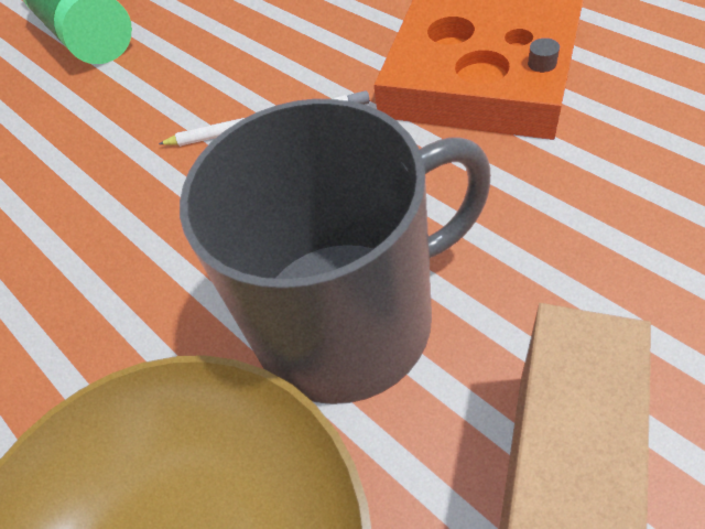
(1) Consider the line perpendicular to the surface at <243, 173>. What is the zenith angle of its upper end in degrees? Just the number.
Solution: 90
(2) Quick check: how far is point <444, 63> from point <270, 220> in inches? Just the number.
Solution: 6
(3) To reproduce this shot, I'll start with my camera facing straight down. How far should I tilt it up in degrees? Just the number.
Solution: 35
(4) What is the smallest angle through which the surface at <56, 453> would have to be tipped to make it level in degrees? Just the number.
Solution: 51
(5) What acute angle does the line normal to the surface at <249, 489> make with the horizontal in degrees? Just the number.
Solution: 90
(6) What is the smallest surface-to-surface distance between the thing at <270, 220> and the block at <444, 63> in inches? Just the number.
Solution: 3
